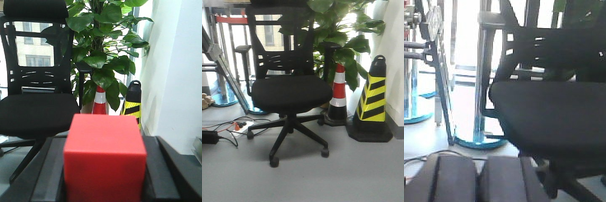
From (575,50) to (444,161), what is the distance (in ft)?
4.62

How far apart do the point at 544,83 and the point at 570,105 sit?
21.0 centimetres

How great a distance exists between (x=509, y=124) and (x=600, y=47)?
0.54m

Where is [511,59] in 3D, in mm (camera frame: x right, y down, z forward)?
(23, -146, 1443)

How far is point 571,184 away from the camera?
1.42m

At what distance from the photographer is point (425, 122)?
207.5 cm

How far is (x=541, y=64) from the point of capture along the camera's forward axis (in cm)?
148.3

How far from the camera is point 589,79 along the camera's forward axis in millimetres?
1551

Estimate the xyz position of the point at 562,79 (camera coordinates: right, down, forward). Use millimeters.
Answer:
(217, -82, 1562)

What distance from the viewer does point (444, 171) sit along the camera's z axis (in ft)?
0.34

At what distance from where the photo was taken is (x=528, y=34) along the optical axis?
1440 millimetres

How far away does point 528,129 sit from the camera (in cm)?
111.3

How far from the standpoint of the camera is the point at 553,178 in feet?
4.66

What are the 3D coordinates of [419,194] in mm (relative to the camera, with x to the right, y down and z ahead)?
(-20, 21, 92)

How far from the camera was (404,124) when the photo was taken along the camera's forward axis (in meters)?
2.04

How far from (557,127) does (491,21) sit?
349 millimetres
